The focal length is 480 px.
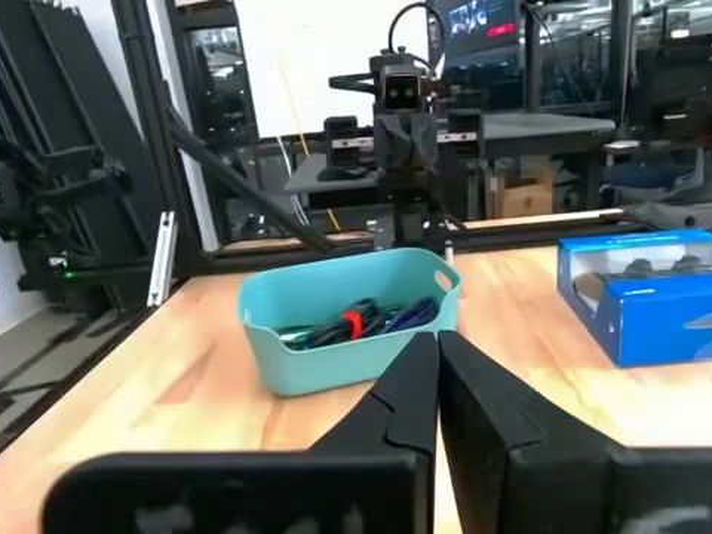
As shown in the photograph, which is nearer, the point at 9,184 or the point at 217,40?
the point at 9,184

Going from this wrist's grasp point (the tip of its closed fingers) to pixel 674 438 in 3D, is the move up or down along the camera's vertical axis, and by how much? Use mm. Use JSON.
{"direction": "down", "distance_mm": 103}

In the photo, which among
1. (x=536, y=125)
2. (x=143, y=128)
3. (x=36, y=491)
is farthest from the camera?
(x=536, y=125)

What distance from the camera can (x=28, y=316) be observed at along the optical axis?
2.960 m

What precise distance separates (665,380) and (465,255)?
1.212ft

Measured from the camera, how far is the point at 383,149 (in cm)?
56.4

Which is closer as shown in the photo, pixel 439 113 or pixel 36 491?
pixel 36 491

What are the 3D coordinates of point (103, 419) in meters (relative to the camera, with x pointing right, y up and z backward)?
(-0.219, -0.132, -0.432)

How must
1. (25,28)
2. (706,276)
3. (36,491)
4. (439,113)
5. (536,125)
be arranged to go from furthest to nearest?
1. (25,28)
2. (536,125)
3. (439,113)
4. (706,276)
5. (36,491)

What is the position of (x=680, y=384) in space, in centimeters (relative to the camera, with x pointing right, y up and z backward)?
(26.6, -9.7, -37.0)

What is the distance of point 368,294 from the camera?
0.531 metres

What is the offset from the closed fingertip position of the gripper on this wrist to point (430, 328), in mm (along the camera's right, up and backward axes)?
(47, -36, -308)

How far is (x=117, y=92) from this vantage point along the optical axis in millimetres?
3170

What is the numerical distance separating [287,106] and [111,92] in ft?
3.610

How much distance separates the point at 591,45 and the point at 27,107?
11.288 feet

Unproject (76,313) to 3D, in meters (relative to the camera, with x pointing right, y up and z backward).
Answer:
(-1.624, -0.272, -2.910)

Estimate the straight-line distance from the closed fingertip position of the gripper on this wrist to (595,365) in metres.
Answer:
0.366

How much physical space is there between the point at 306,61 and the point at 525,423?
3189mm

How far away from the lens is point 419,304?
0.495m

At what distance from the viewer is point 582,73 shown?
3.258m

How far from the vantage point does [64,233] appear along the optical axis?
810 millimetres

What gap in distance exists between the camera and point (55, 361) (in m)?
2.404

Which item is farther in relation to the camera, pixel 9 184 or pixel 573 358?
pixel 9 184

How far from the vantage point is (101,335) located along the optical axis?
261.2 centimetres

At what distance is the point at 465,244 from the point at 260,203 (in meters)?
0.321

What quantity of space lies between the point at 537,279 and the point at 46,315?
3.170 m

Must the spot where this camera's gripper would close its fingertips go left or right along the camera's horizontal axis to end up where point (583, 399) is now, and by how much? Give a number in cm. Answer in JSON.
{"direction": "right", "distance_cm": 16.4}
